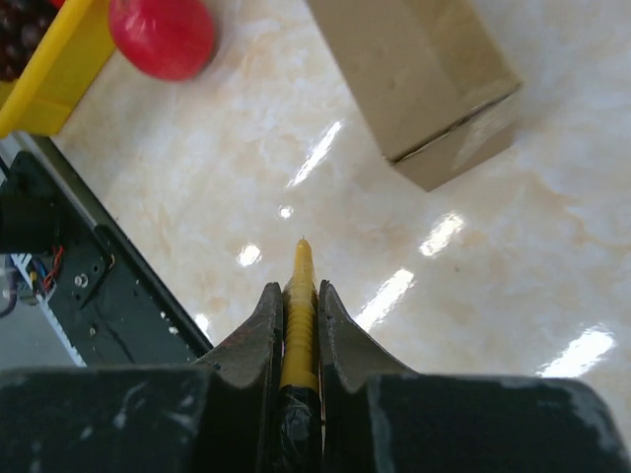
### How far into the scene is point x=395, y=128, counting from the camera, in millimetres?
Roughly 170 millimetres.

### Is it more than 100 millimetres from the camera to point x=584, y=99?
Yep.

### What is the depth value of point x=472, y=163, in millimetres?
237 millimetres, roughly.

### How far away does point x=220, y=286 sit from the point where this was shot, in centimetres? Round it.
It's 34 centimetres away.

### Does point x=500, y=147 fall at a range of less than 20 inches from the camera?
Yep.

